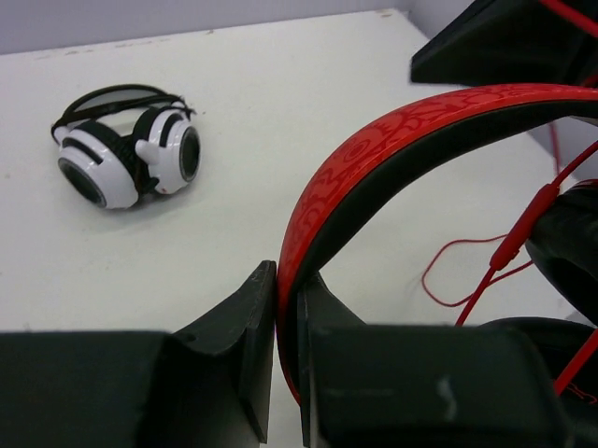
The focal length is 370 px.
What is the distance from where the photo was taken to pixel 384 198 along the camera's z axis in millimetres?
107

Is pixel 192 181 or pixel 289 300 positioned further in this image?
pixel 192 181

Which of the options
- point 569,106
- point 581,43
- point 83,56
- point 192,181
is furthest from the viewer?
point 83,56

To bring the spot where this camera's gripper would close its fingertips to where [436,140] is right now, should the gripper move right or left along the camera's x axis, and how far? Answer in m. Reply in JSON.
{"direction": "right", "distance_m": 0.043}

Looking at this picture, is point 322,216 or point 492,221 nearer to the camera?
point 322,216

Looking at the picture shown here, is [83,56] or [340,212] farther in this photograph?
[83,56]

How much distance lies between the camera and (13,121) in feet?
1.557

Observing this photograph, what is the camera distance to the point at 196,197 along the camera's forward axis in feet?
1.516

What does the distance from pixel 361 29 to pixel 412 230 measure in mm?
491

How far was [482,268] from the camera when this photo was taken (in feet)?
1.576

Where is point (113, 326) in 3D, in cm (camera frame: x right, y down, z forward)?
(-18.9, 9.8, 36.3)

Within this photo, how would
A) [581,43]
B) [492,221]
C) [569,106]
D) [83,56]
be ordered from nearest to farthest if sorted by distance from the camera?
[569,106] < [581,43] < [492,221] < [83,56]

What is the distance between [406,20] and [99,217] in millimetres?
759

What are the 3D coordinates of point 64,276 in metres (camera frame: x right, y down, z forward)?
(-0.249, 0.051, 0.381)

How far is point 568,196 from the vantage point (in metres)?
0.141

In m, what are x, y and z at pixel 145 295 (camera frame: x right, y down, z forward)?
(-0.166, 0.071, 0.385)

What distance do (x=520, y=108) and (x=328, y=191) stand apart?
2.26 inches

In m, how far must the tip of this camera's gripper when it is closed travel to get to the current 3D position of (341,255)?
0.309

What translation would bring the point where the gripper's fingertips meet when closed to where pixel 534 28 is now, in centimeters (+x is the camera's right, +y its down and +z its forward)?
(12.2, -11.6, 3.0)

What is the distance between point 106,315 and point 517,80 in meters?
0.399

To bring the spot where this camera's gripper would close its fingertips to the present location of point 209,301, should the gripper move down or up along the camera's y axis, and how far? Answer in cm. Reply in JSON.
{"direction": "down", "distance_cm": 6.3}

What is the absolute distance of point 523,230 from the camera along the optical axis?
0.498ft

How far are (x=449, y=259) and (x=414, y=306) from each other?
92 millimetres

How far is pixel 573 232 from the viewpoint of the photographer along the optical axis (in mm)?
131

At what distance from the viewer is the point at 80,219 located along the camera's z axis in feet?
1.372

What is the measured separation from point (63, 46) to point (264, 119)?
342 mm

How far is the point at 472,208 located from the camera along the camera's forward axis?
535 mm
